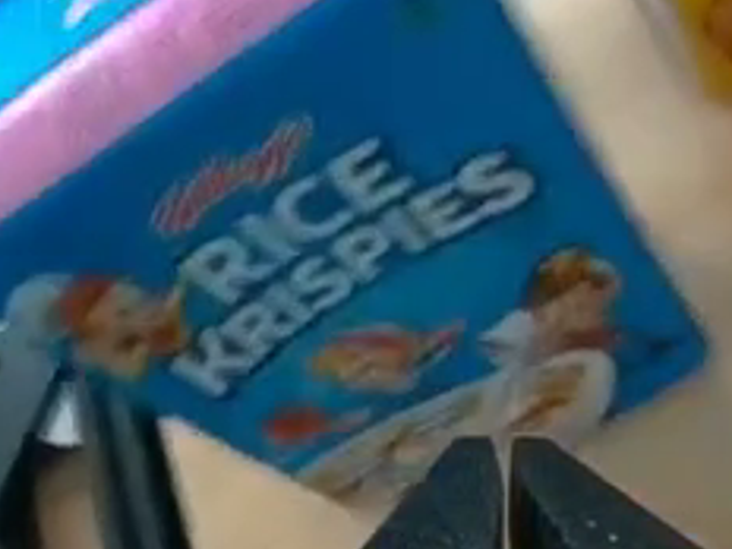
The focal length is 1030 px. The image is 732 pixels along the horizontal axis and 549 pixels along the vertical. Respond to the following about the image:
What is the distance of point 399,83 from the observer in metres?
0.111

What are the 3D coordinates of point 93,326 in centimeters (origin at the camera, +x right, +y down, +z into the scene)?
(-3.3, 0.6, 12.6)

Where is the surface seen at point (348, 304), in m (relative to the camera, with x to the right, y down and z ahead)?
(-0.002, 0.004, 0.139)

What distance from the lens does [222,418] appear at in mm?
152

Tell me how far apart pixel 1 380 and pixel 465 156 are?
234 mm

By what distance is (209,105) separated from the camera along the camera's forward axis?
0.105 m

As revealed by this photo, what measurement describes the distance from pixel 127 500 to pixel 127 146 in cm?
18.5

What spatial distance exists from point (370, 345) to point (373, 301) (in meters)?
0.011

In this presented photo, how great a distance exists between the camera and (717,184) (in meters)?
0.209

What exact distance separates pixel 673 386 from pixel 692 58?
6.6 centimetres

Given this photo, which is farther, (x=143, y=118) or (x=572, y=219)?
(x=572, y=219)

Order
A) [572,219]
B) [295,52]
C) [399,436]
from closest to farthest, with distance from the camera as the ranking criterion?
1. [295,52]
2. [572,219]
3. [399,436]

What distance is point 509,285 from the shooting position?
0.149m

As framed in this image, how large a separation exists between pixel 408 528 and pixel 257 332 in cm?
6.0

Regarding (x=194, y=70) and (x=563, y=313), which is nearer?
(x=194, y=70)

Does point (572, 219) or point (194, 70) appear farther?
point (572, 219)

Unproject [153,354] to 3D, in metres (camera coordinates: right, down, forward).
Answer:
(-0.028, 0.011, 0.134)

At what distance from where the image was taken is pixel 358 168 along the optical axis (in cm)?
11.9

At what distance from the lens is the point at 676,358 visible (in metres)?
0.188

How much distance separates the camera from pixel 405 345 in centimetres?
15.1

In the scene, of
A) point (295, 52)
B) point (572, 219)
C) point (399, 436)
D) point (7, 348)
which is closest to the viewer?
point (295, 52)

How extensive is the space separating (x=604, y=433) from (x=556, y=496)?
4.61 inches

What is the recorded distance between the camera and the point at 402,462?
18.3 cm
